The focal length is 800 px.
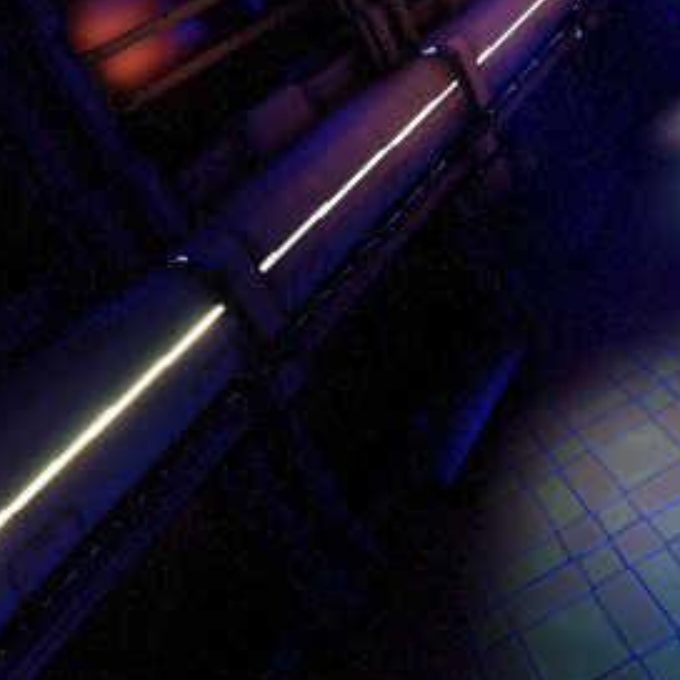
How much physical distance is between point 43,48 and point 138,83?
131 centimetres

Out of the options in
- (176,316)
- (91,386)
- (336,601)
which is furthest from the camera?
(336,601)

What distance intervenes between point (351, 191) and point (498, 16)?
4.74 m

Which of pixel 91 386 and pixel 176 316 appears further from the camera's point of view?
pixel 176 316

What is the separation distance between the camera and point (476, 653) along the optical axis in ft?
27.5

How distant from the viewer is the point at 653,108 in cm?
1740

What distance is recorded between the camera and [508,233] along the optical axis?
13461 millimetres

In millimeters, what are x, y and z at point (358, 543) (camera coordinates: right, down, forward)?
(268, 2227, 9479)

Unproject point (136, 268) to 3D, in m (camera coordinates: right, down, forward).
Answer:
(-1.78, -0.69, 7.36)

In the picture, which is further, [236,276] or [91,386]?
[236,276]

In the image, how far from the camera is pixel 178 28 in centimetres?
845

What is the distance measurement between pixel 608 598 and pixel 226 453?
4035 millimetres

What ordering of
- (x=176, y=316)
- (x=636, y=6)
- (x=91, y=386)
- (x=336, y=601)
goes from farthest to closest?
(x=636, y=6)
(x=336, y=601)
(x=176, y=316)
(x=91, y=386)

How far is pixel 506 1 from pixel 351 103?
381 centimetres

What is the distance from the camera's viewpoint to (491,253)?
12.2 m

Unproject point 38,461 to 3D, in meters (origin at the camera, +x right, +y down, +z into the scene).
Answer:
(-2.06, 0.79, 6.03)

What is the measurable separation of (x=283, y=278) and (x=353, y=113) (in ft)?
8.41

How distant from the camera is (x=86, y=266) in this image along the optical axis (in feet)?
23.5

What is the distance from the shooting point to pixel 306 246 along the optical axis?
26.1 feet

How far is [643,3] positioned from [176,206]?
14593mm

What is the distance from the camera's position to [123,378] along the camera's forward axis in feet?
21.4

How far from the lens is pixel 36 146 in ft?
22.5
